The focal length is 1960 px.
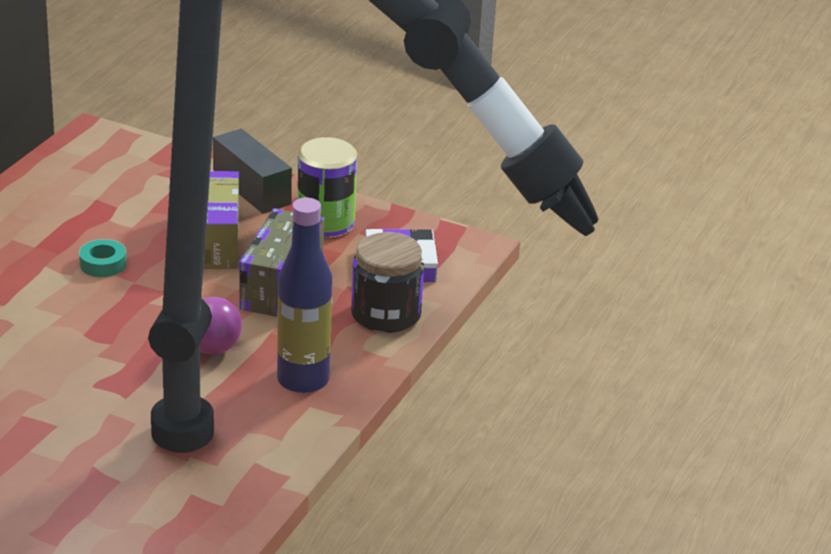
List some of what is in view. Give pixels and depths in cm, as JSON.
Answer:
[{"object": "can", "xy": [329, 182], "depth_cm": 243.8}, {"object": "bottle", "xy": [304, 305], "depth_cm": 215.2}]

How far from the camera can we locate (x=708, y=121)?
4091 millimetres

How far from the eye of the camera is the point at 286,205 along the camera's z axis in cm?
254.9

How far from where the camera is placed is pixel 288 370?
2205 mm

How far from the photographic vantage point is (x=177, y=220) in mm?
1965

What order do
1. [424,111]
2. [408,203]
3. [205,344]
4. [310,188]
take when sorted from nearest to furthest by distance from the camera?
[205,344] < [310,188] < [408,203] < [424,111]

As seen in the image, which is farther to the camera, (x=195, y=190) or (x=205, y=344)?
(x=205, y=344)

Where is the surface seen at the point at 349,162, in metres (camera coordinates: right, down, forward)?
(-0.082, -0.143, 2.439)

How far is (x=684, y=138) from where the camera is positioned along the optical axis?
13.203 feet

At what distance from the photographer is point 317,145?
2.464 meters

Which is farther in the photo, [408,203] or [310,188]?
[408,203]

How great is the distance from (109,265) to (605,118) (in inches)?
74.40

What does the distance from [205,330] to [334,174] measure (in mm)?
427

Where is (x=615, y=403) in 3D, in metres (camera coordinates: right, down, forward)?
(0.334, 0.211, 3.261)

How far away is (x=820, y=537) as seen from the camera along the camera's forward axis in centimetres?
300.2

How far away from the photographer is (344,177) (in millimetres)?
2444

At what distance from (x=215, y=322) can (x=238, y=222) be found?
0.305 meters

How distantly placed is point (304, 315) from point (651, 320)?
1.419 m
